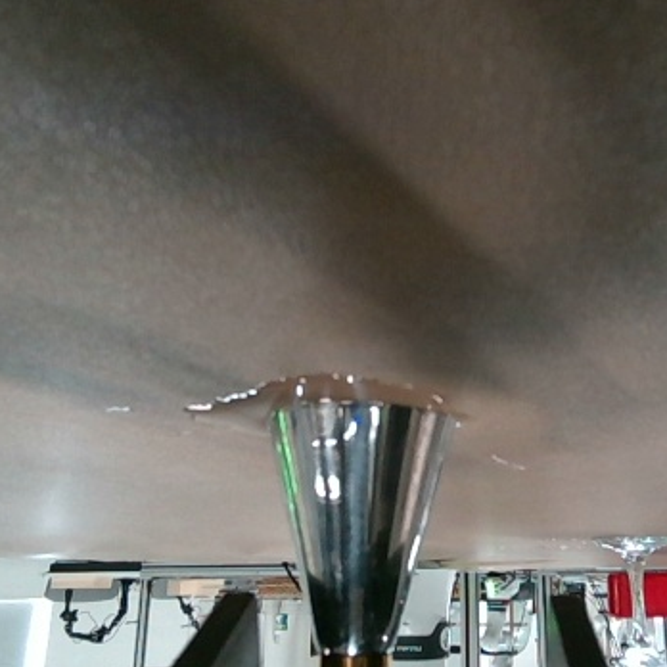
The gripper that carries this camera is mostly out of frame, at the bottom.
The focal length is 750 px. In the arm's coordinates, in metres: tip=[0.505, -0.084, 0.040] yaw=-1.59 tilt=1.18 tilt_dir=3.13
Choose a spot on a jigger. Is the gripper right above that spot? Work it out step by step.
Jigger: at (355, 483)
Going straight down, the gripper lands at: (398, 440)
Gap right in the image: about -0.007 m
Gap up in the image: about 0.034 m (as if seen from straight overhead; perspective puts the point's pixel below the landing spot)
Image right, in the arm's axes = (cos(yaw), sin(yaw)) = (cos(-1.59), sin(-1.59)) = (-0.019, -1.000)
Image up, in the arm's axes = (-sin(yaw), cos(yaw)) = (1.000, -0.019)
Move = gap right * image right + gap up * image up = -0.007 * (-0.019, -1.000) + 0.034 * (1.000, -0.019) = (0.034, 0.006) m
Goal = tip + move = (0.505, -0.084) + (0.034, 0.006) = (0.539, -0.078) m
Distance to move = sqrt(0.034^2 + 0.006^2) = 0.035 m
Lined up (within 0.02 m)? 0.035 >= 0.02, so no
